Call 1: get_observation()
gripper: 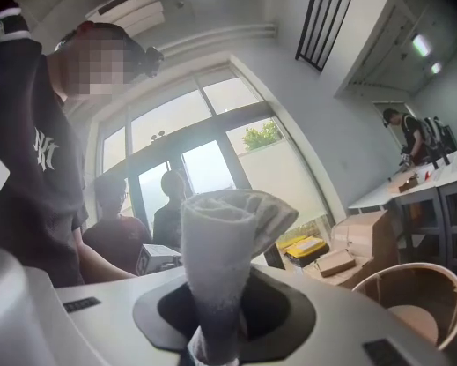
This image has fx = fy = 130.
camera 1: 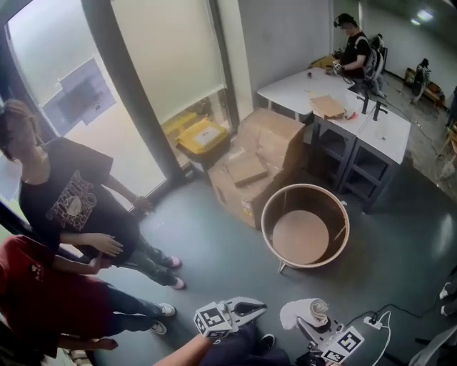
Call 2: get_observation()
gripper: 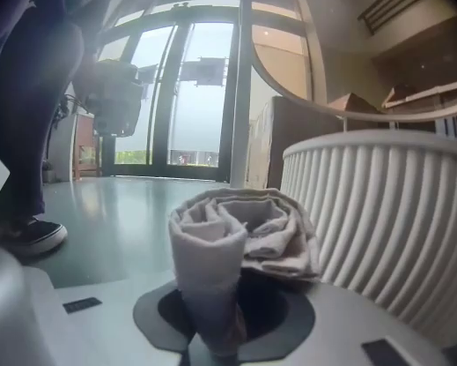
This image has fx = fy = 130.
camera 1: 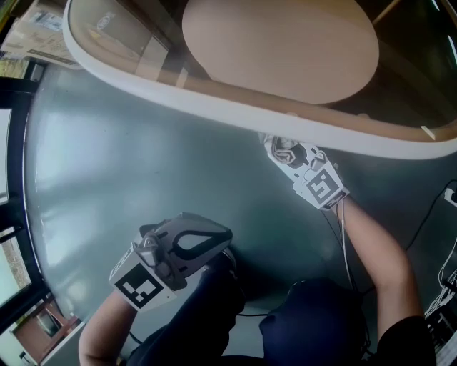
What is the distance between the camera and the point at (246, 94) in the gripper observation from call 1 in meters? ~2.42 m
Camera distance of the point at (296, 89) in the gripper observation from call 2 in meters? ~1.50 m
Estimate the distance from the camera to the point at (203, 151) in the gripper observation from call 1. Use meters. ~2.13 m
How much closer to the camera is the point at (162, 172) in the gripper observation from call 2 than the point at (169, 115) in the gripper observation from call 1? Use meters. 0.96 m
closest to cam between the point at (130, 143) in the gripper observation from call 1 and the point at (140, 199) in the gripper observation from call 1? The point at (140, 199) in the gripper observation from call 1
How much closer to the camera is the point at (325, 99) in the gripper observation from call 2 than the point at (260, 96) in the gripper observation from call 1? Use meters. 1.05 m
